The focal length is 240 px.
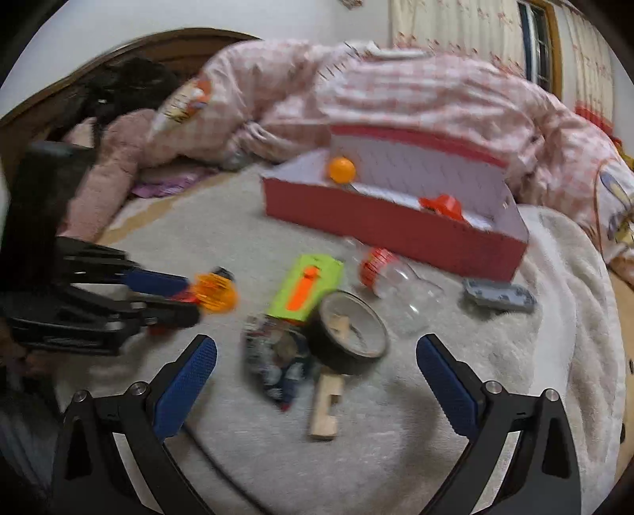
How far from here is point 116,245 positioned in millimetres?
257

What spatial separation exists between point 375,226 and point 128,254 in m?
0.287

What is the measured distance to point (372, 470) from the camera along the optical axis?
7.8cm

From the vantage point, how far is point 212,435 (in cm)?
9.6

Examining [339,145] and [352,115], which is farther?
[339,145]

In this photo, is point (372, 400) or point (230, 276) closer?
point (372, 400)

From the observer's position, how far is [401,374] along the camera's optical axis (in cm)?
12.5

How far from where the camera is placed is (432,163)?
0.955 ft

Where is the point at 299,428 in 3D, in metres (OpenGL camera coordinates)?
(-0.009, -0.081, -0.101)

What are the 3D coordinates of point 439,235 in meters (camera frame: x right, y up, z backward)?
(0.102, 0.025, -0.184)

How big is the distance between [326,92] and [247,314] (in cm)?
37.2

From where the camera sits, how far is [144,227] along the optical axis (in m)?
0.287

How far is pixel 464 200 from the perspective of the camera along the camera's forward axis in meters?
0.293

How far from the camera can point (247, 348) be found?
0.108 metres

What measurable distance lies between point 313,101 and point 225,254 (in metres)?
0.310

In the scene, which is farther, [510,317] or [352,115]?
[352,115]

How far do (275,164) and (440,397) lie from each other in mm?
465
